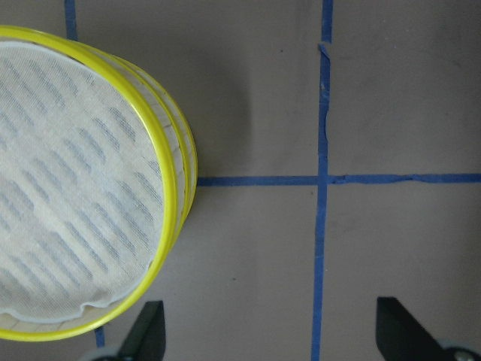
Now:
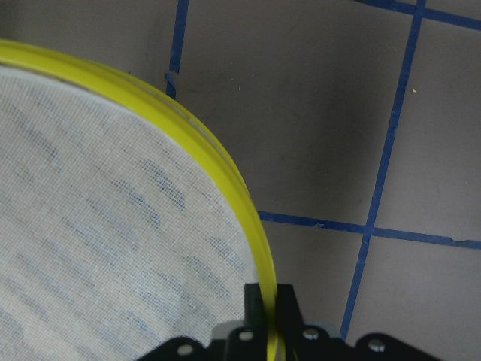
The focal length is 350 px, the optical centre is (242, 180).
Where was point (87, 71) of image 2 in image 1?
moved
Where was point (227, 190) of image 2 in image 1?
moved
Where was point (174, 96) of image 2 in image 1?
[329, 66]
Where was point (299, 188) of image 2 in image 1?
[466, 142]
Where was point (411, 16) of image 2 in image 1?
out of view
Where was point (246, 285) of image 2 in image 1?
moved
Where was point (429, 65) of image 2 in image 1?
out of view
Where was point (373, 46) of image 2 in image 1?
out of view
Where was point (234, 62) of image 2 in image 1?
[387, 19]
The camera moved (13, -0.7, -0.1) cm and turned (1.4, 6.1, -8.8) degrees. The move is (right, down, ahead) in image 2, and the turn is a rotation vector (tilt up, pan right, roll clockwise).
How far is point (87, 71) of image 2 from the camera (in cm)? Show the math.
Match in image 1: it moved, so can't triangulate
Depth by eye: about 11.4 cm
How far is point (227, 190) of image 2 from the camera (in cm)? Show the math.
Match in image 1: it moved, so can't triangulate
Depth by eye: about 12.8 cm
